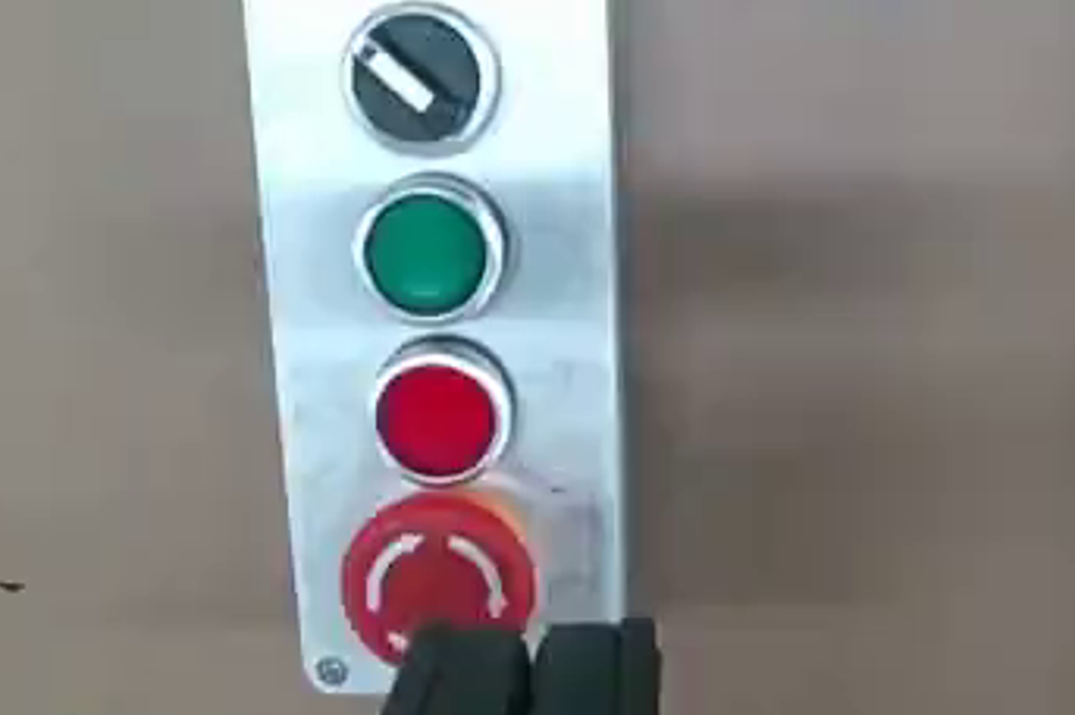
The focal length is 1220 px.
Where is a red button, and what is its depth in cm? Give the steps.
Pixel: (430, 575)
Edges: (343, 595), (525, 546)
Size in the image = sqrt((525 - 343)**2 + (595 - 546)**2) = 188 px
Real size ~ 3.7 cm
Distance = focal length * real size / size in the image = 1220 * 3.7 / 188 = 24.0 cm
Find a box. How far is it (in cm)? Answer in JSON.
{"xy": [540, 277], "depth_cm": 24.4}
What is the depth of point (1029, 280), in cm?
31.1
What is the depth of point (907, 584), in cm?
33.0
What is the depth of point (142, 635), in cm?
34.0
